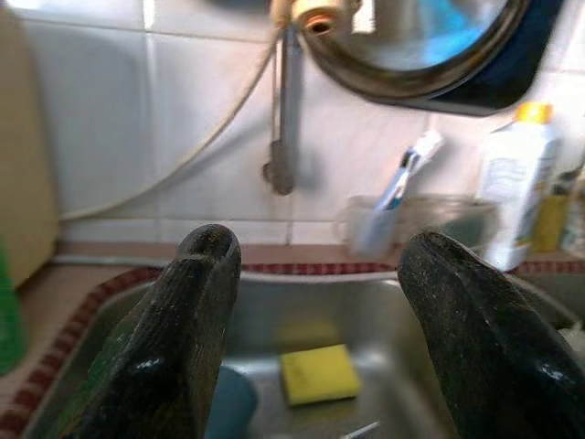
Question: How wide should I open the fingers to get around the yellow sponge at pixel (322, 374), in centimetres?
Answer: 6.6 cm.

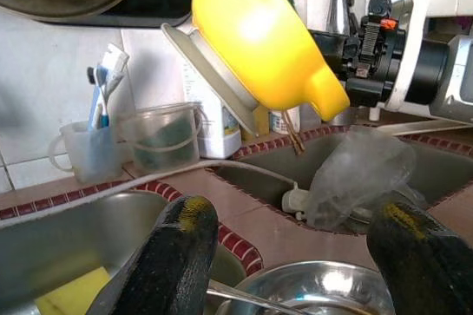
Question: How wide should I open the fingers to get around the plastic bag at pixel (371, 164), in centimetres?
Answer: 20.1 cm.

